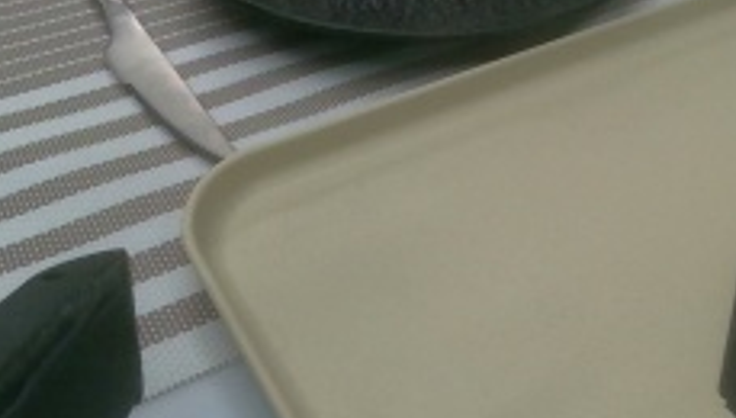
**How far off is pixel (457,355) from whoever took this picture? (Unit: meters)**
0.177 metres

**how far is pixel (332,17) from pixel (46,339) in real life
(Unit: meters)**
0.223 metres

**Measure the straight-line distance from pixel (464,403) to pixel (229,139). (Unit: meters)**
0.125 metres

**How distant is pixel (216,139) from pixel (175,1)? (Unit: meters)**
0.106 metres

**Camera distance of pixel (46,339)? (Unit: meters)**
0.070 metres

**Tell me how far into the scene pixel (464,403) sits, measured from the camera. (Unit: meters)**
0.167 metres

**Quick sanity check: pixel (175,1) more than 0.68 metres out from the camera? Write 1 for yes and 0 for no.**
0

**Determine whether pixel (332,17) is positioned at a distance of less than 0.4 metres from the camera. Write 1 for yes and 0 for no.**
1

